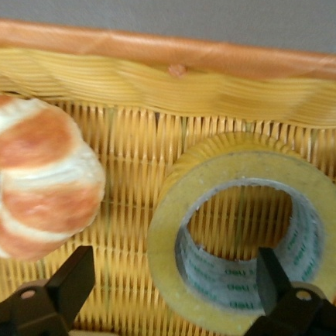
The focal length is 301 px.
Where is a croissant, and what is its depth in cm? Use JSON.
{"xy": [37, 177], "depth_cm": 15.1}
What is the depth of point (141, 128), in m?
0.19
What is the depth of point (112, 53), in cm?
12.7
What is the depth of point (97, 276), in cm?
22.0
